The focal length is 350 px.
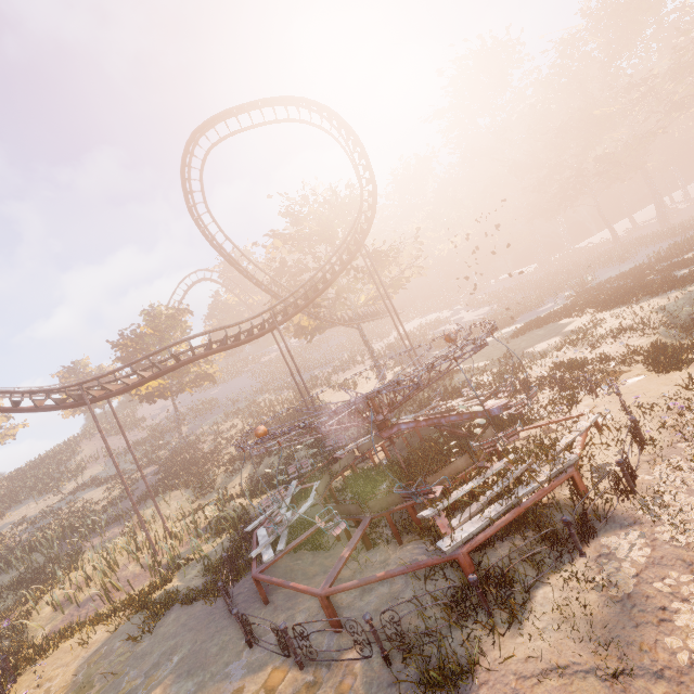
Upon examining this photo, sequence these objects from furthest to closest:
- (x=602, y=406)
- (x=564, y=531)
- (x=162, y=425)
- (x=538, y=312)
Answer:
(x=162, y=425) → (x=538, y=312) → (x=602, y=406) → (x=564, y=531)

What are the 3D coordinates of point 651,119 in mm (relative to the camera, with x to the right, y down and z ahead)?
(57031, -42596, 65062)

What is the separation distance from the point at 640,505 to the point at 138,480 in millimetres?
38628

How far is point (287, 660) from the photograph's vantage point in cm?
730

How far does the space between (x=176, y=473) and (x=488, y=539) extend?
30.2 m

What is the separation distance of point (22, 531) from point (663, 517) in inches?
1801

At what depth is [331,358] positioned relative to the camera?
59.0 meters

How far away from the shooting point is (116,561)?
17828mm

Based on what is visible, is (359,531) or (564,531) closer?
(564,531)

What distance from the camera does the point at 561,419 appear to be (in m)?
10.2

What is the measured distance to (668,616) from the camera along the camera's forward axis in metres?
4.67

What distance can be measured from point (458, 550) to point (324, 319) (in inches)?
1046

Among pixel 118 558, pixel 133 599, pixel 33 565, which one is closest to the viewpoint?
pixel 133 599

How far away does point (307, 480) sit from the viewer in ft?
63.5

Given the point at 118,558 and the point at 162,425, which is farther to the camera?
the point at 162,425

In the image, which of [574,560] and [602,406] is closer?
[574,560]

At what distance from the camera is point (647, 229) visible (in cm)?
6303

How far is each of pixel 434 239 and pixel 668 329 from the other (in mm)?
48493

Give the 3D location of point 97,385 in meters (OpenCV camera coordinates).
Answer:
(-14.05, 2.16, 19.50)

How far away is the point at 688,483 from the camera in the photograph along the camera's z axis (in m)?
6.59

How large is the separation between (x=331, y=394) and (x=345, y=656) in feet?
103

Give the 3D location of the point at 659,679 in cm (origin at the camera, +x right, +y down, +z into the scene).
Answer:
(370, 393, 410)

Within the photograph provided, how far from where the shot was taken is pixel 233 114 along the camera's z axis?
22781mm
